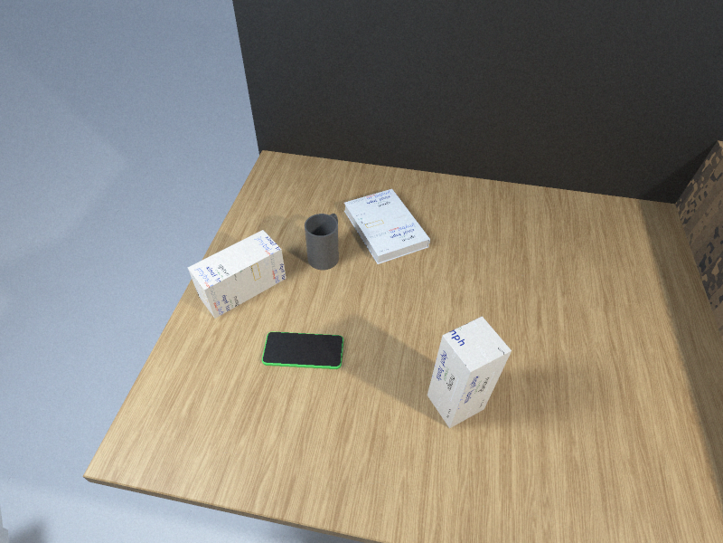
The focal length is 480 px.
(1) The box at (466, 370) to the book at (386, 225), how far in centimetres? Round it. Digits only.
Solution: 49
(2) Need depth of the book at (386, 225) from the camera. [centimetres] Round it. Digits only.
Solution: 109
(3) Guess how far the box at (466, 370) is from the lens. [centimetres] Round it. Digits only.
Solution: 68
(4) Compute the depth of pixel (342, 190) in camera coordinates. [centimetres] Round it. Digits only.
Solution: 121
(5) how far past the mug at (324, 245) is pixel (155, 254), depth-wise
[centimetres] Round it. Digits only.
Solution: 104
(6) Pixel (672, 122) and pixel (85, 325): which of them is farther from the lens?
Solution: pixel (85, 325)
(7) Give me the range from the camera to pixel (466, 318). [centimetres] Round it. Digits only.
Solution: 96
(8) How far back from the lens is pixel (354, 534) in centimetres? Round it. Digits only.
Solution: 71
